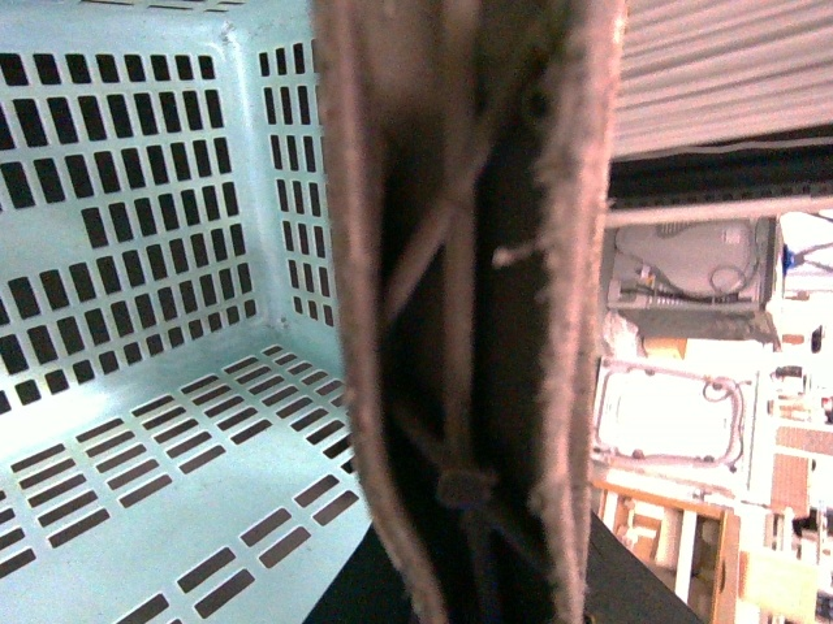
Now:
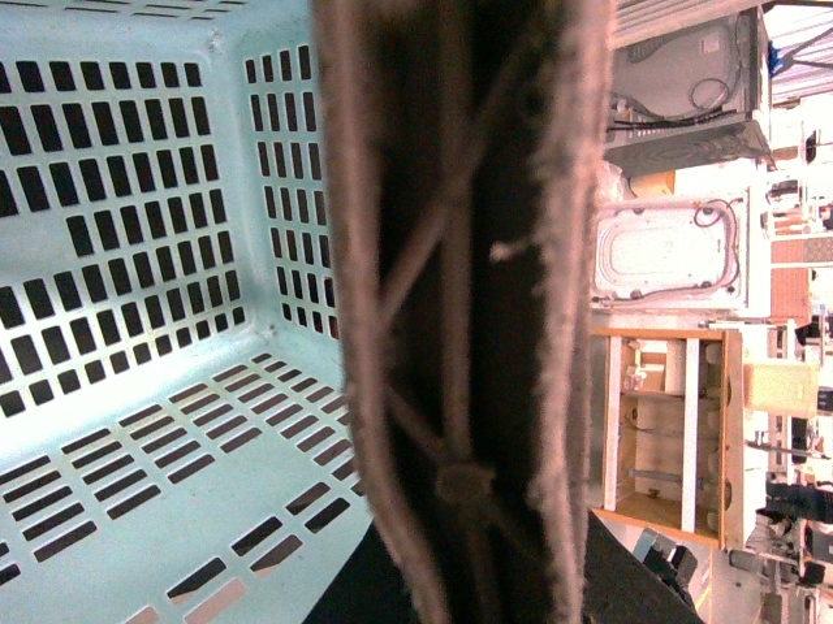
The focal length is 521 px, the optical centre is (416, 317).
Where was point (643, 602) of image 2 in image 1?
on the gripper
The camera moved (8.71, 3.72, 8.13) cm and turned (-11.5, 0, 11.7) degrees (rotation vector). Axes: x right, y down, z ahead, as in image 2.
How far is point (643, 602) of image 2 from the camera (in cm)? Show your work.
Same point in image 1: it moves with the camera, so can't triangulate
Estimated depth ≈ 6.5 cm
